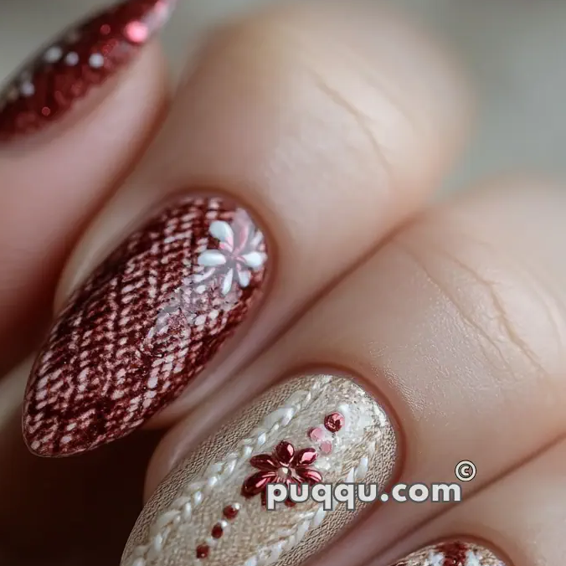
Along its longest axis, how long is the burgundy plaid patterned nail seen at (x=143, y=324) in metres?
about 0.021 metres

